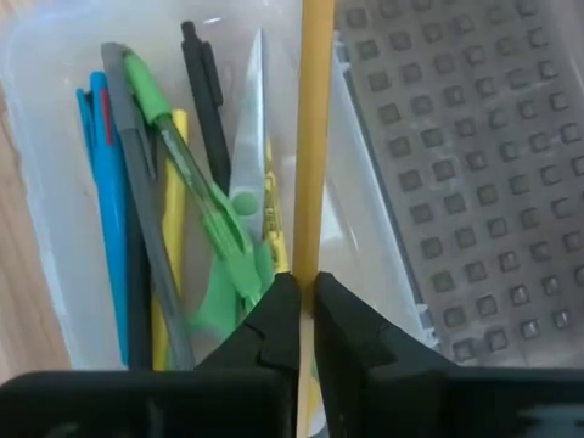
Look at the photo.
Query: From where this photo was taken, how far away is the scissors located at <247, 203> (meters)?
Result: 0.171 m.
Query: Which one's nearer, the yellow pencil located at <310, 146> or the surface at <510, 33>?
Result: The yellow pencil located at <310, 146>.
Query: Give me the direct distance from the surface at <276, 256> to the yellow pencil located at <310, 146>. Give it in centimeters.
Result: 8.5 cm.
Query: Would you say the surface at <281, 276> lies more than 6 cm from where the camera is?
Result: Yes.
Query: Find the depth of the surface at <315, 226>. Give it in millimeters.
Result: 101 mm.
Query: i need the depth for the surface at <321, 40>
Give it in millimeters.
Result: 88 mm.
